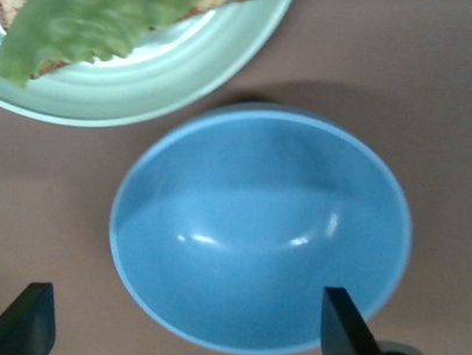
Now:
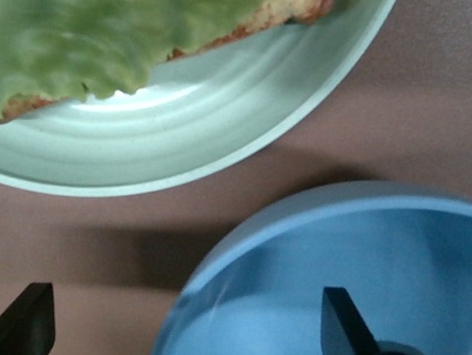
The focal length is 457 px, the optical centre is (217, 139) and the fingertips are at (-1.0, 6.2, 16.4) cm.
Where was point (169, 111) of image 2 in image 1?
[152, 64]
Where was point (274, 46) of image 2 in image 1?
[223, 15]
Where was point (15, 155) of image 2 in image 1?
[47, 100]
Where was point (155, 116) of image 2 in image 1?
[142, 69]
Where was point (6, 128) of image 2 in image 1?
[39, 81]
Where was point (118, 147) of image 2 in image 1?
[117, 91]
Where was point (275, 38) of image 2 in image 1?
[223, 10]
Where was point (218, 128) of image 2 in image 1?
[186, 75]
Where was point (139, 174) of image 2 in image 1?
[132, 109]
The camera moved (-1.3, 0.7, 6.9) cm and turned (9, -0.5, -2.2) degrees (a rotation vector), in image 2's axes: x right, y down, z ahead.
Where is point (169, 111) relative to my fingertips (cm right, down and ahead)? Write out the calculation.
Match in image 1: (152, 64)
Lens distortion: small
Corrected for the turn = (152, 64) rotated by (-9, 0.5, 2.2) degrees = (158, 134)
Shift in y = 134 - 111 = 23 px
Pixels from centre = 134 - 139 = -5 px
Depth = (focal length * move down - pixels from centre * move ahead) / shift = (457 * 0.7 - (-5) * 6.9) / 23 = (319.9 - (-34.5)) / 23 = 354.4 / 23 = 15.4 cm
Right of the camera = (x - centre x) * depth / focal length = (169 - 217) * 15.4 / 457 = -1.6 cm
Down from the camera = (y - centre y) * depth / focal length = (111 - 139) * 15.4 / 457 = -0.9 cm
From the fingertips = (right, down, depth) - fingertips = (-1.6, -0.9, 15.4) - (-1.0, 6.2, 16.4) = (-0.6, -7.1, -1.0) cm
Is that point where the fingertips would close? no
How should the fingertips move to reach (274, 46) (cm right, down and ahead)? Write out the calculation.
Match in image 1: (223, 15)
Lens distortion: small
Corrected for the turn = (223, 15) rotated by (-9, 0.5, 2.2) degrees = (230, 90)
Shift in x = 230 - 274 = -44 px
Pixels from centre = 230 - 217 = 13 px
Depth = (focal length * move right - pixels from centre * move ahead) / shift = (457 * (-1.3) - 13 * 6.9) / (-44) = (-594.1 - 89.7) / (-44) = -683.8 / (-44) = 15.5 cm
Right of the camera = (x - centre x) * depth / focal length = (274 - 217) * 15.5 / 457 = 1.9 cm
Down from the camera = (y - centre y) * depth / focal length = (46 - 139) * 15.5 / 457 = -3.2 cm
From the fingertips = (right, down, depth) - fingertips = (1.9, -3.2, 15.5) - (-1.0, 6.2, 16.4) = (2.9, -9.4, -0.9) cm
Is that point where the fingertips would close? no
